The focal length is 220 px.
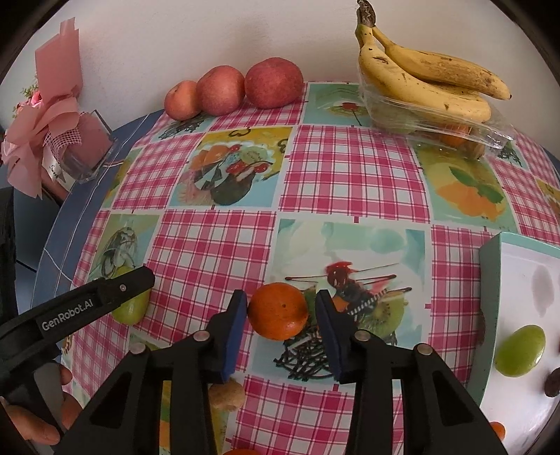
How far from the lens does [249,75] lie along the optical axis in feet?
0.689

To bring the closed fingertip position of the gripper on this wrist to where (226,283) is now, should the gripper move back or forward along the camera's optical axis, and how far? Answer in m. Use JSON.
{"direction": "forward", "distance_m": 0.026}

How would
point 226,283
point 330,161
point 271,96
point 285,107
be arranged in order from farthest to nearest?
point 285,107, point 271,96, point 330,161, point 226,283

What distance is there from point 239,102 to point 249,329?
0.279 m

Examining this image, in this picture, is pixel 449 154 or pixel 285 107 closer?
pixel 449 154

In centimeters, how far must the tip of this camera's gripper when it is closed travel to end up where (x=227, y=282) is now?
4.8

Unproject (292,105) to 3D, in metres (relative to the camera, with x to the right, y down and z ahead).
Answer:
(0.018, -0.179, 0.245)

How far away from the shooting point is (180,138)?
254mm

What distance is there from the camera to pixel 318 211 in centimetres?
16.1

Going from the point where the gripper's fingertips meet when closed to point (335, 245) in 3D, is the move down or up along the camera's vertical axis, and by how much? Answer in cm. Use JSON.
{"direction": "up", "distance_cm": 3.3}

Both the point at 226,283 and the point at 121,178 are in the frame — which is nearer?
the point at 226,283

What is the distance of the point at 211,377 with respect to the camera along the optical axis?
0.064 metres

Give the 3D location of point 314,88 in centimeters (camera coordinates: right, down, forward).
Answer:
(5.2, -22.4, 25.5)

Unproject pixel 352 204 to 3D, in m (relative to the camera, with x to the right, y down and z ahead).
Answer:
(0.057, -0.028, 0.157)

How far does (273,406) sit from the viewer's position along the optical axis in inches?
4.39

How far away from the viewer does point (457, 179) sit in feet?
0.475

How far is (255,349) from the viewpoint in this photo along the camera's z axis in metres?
0.132

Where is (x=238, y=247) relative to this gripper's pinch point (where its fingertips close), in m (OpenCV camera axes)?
(-0.033, -0.031, 0.036)

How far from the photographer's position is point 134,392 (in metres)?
0.043

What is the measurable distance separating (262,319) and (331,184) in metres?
0.117

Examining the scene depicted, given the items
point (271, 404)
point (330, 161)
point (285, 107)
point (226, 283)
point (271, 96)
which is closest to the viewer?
point (271, 404)

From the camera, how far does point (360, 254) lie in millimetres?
142

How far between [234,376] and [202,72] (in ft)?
1.418

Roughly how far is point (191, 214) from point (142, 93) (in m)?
0.386

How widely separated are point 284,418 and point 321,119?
285 mm

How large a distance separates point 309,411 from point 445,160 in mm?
248
